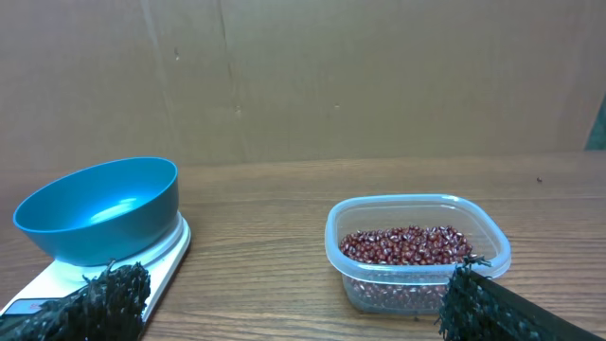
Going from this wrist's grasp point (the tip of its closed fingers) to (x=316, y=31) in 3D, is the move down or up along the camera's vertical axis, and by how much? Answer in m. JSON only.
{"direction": "up", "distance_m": 0.270}

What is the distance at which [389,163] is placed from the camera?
1.960ft

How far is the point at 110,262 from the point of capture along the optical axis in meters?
0.318

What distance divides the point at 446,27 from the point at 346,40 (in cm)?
16.6

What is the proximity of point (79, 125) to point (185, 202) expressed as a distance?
0.337 m

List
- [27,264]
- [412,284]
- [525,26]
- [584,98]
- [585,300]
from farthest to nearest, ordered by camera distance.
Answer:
[584,98] → [525,26] → [27,264] → [585,300] → [412,284]

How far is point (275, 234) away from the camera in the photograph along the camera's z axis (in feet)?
1.381

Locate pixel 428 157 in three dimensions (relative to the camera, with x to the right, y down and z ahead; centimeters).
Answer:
(25.2, -2.2, 60.6)

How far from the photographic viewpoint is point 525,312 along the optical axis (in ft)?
0.216

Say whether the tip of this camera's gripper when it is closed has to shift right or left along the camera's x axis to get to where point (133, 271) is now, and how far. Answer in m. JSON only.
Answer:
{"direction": "left", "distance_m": 0.046}

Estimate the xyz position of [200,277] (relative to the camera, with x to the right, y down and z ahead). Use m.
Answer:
(-0.117, 0.126, 0.359)

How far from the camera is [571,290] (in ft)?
0.986

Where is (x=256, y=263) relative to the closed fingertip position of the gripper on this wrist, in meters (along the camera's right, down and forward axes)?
(-0.053, 0.080, 0.277)

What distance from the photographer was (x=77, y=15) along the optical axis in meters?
0.546

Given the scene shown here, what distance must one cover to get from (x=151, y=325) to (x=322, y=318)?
16.9 cm

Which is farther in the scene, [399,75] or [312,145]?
[312,145]

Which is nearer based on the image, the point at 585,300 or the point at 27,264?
the point at 585,300

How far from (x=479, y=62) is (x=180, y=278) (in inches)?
22.51

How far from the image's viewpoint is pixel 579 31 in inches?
19.40

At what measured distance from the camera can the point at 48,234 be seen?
28.4cm

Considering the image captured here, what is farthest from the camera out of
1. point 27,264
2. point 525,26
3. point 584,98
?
point 584,98

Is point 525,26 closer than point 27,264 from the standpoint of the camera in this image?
No

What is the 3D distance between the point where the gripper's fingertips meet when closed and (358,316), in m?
0.233

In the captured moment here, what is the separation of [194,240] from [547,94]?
0.638 m

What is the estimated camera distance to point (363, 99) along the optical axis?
1.879 ft

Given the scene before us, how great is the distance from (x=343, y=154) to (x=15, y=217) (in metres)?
0.497

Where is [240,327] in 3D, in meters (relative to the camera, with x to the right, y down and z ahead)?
(-0.057, 0.152, 0.294)
